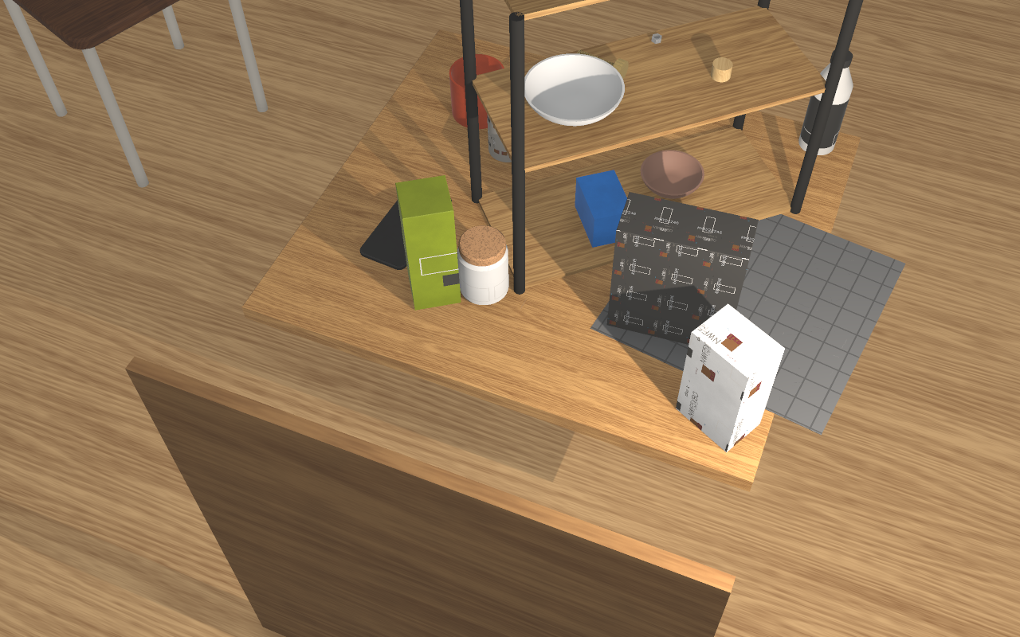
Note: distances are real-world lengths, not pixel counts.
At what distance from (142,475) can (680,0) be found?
1996 mm

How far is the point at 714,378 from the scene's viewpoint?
4.228 feet

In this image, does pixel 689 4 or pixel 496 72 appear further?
pixel 689 4

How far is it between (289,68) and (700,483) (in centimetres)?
163.5

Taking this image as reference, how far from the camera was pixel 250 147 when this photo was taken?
277.0cm

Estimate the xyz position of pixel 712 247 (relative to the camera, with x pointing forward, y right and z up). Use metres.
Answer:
(1.313, 0.249, 0.088)

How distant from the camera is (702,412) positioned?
4.453 ft

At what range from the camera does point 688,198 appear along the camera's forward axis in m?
1.625

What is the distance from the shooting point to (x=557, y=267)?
1.547 meters

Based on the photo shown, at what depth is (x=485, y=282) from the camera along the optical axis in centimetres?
146.8

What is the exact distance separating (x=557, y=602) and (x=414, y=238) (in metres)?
0.498

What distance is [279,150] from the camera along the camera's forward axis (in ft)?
9.059

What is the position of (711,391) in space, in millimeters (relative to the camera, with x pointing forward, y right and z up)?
(1311, 247, -89)

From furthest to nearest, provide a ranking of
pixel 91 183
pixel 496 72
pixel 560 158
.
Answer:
pixel 91 183 > pixel 496 72 > pixel 560 158

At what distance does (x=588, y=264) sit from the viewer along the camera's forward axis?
1549 mm

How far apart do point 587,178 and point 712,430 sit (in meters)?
0.430

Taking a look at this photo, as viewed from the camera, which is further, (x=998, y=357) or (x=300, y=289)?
(x=998, y=357)
